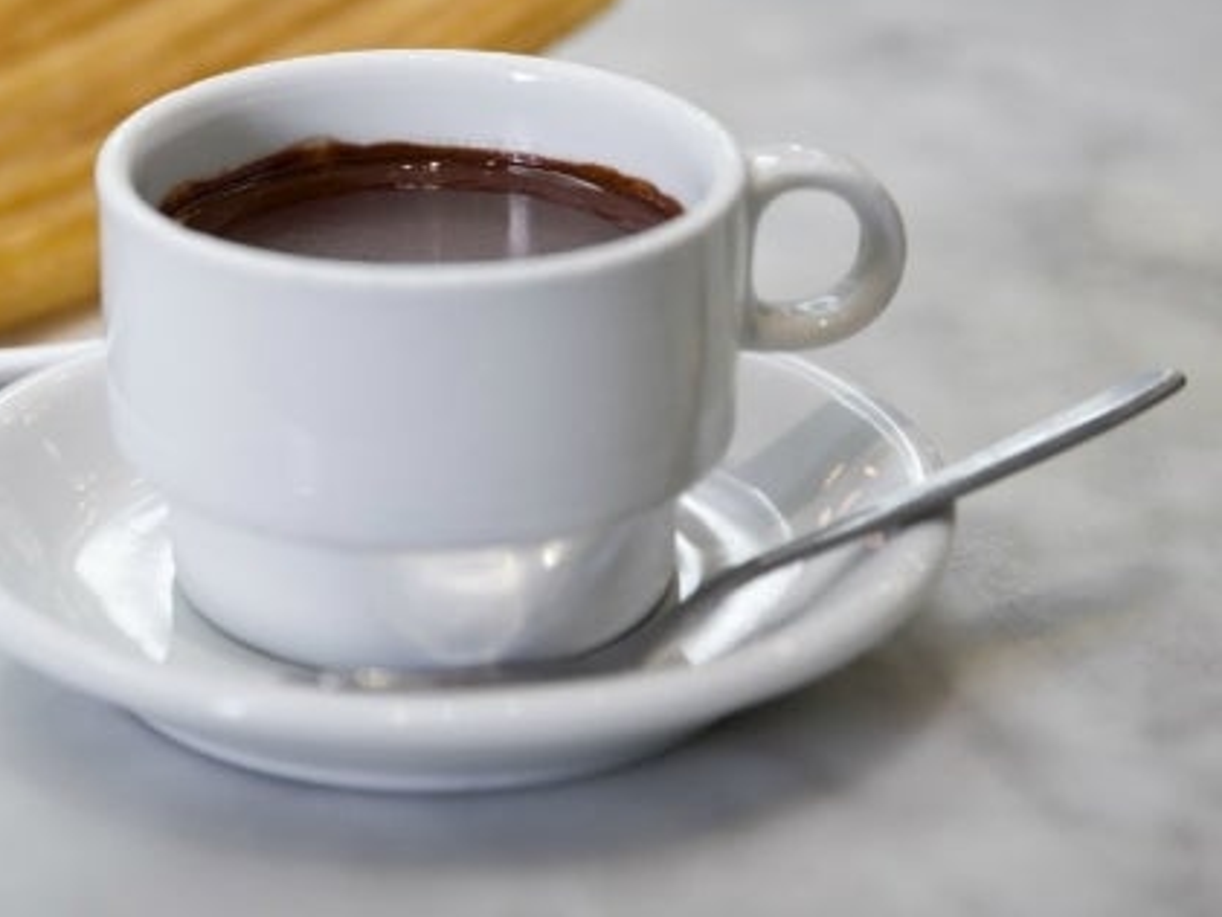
Euclidean distance the white ceramic cup seen at <445, 369> to the cup rim seen at <410, 271> (centimeters):
1.4
grip width for the white ceramic cup seen at <445, 369> (centimeters):
8.4
the cup rim seen at <410, 271> overall length (centimeters):
8.9
the metal spoon seen at <811, 544> long side (centimeters):
12.9
real distance the metal spoon seen at <811, 544> to the saucer rim seen at <445, 712> (centimeters):
7.4
